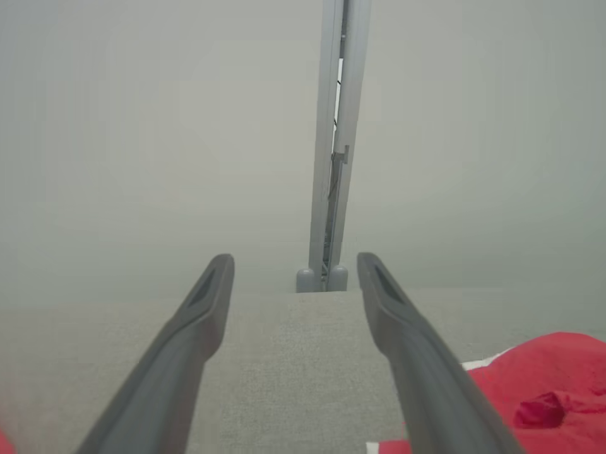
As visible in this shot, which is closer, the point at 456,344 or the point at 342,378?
the point at 342,378

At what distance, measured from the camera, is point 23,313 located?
13.44 inches

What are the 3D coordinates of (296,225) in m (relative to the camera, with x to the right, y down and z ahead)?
(-0.014, -0.002, 0.625)

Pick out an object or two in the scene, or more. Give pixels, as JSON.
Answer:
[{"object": "garment", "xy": [584, 391]}]

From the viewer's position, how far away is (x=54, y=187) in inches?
21.19

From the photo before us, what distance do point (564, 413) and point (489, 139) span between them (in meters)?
0.544

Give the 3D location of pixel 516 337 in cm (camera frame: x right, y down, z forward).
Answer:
(22.4, 11.6, 31.5)

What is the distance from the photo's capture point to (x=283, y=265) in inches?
26.05

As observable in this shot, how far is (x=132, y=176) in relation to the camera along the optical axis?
54.7cm

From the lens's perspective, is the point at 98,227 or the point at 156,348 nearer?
the point at 156,348

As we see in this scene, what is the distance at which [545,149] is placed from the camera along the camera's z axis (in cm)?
61.8

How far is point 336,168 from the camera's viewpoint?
59.6cm

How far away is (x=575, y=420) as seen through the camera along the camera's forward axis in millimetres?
172

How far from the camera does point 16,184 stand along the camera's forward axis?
52.8 cm

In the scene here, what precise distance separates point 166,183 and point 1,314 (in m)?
0.304

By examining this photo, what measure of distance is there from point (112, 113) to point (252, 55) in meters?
0.248

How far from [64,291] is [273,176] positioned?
506 mm

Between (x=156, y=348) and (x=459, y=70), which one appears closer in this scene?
(x=156, y=348)
